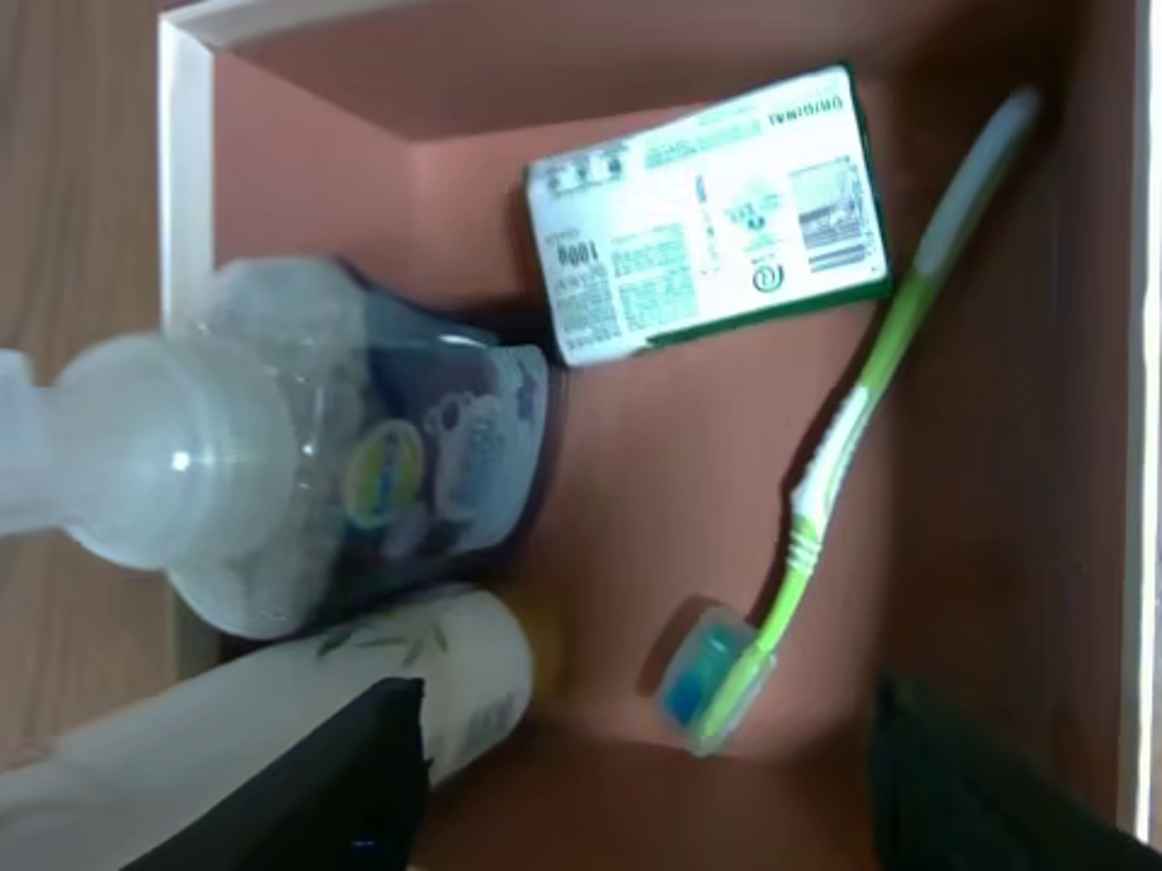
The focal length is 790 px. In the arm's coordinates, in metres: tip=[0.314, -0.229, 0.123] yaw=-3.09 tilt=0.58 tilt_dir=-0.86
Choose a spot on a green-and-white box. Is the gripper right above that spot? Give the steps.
Green-and-white box: pixel (705, 218)
Going straight down, the gripper lands at: (801, 560)
Error right in the image ≈ -0.020 m
Error up in the image ≈ 0.087 m
Image right, in the arm's axes = (cos(yaw), sin(yaw)) = (cos(-3.09), sin(-3.09)) = (-0.999, -0.052)
Image up, in the arm's axes = (-sin(yaw), cos(yaw)) = (0.052, -0.999)
Move = error right × image right + error up × image up = -0.020 × (-0.999, -0.052) + 0.087 × (0.052, -0.999) = (0.025, -0.086) m
New position = tip + move = (0.314, -0.229) + (0.025, -0.086) = (0.339, -0.315) m
Distance to move = √(0.025² + (-0.086)²) = 0.090 m
Lined up (within 0.02 m)? 0.090 ≥ 0.02, so no
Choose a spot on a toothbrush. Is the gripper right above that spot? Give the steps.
Toothbrush: pixel (722, 666)
Going straight down, the gripper lands at: (801, 560)
Error right in the image ≈ -0.021 m
Error up in the image ≈ -0.031 m
Image right, in the arm's axes = (cos(yaw), sin(yaw)) = (cos(-3.09), sin(-3.09)) = (-0.999, -0.052)
Image up, in the arm's axes = (-sin(yaw), cos(yaw)) = (0.052, -0.999)
Move = error right × image right + error up × image up = -0.021 × (-0.999, -0.052) + (-0.031) × (0.052, -0.999) = (0.019, 0.032) m
New position = tip + move = (0.314, -0.229) + (0.019, 0.032) = (0.333, -0.197) m
Distance to move = √(0.019² + 0.032²) = 0.037 m
Lined up (within 0.02 m)? 0.037 ≥ 0.02, so no
